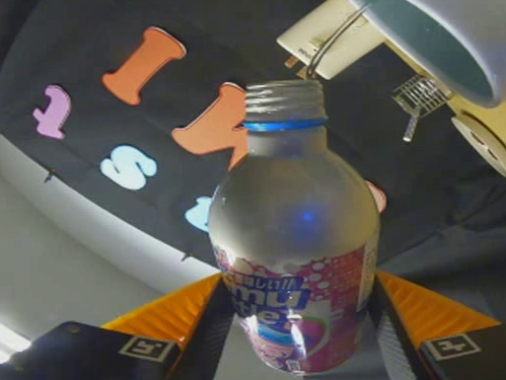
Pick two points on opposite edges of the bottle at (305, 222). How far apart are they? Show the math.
True size ≈ 6.0 cm
Edge pixels: (214, 253), (373, 200)
Apparent size = sqrt((373 - 214)^2 + (253 - 200)^2) = 168 px
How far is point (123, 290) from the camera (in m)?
1.564
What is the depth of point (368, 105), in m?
0.912
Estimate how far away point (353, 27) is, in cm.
45.3
